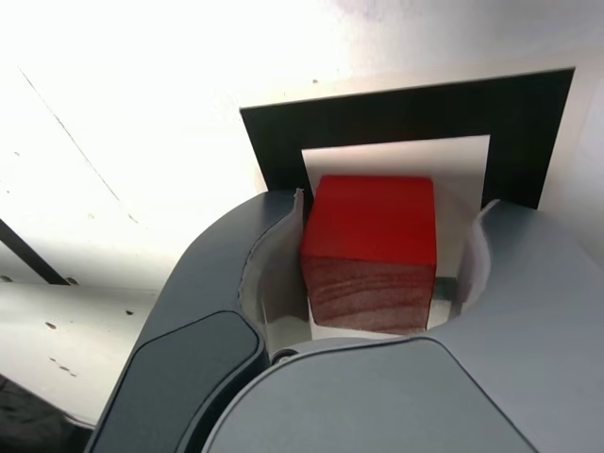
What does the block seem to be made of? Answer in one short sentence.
It seems to be made of wood, as grain shows on its side.
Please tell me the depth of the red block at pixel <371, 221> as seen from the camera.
115 mm
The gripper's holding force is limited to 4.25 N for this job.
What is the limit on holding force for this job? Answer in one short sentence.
The holding force is limited to 4.25 N.
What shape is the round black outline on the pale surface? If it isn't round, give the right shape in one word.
Square
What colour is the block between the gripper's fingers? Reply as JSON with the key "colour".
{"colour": "red"}
